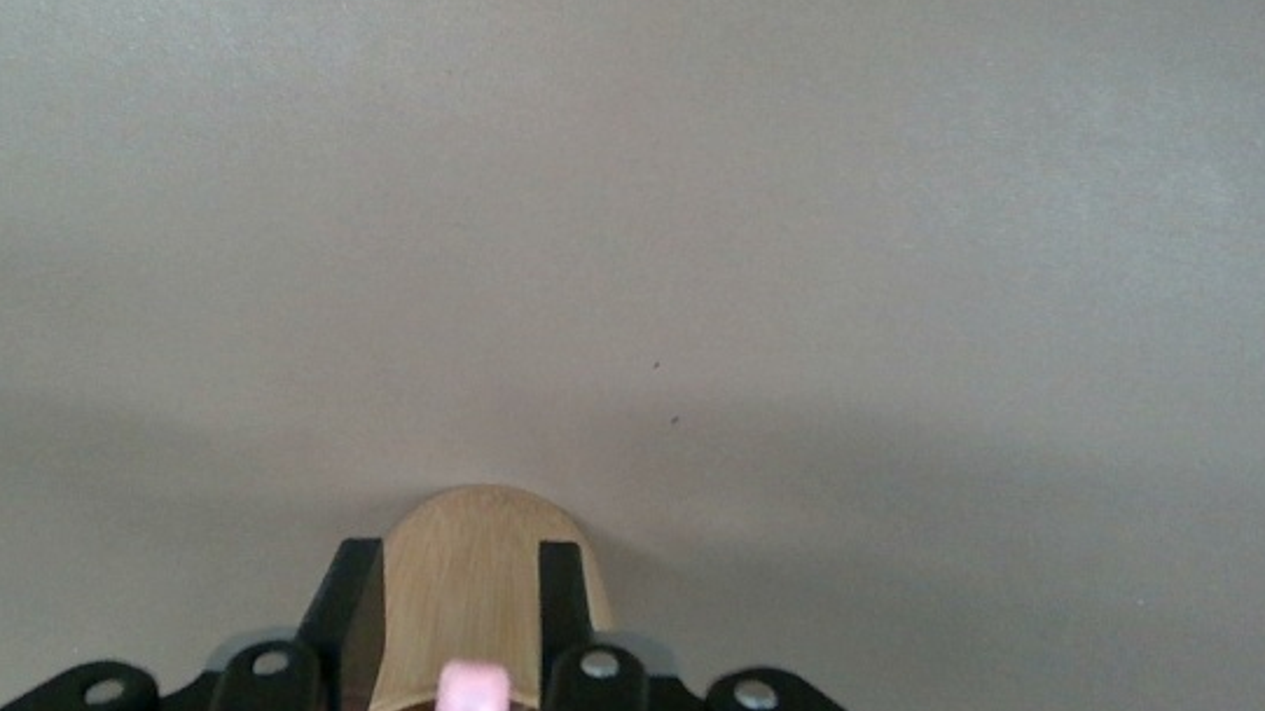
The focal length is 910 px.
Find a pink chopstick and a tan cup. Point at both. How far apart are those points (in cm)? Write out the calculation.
Pink chopstick: at (475, 705), depth ≈ 13.3 cm
Tan cup: at (475, 555), depth ≈ 24.4 cm
Difference in the image plane ≈ 1.4 cm
Depth difference = 24.4 − 13.3 = 11.1 cm
Distance = √(difference in the image plane² + depth difference²) = √(1.4² + 11.1²) = 11.2 cm
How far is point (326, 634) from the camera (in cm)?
12.6
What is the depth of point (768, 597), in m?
0.305
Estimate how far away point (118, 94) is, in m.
0.295
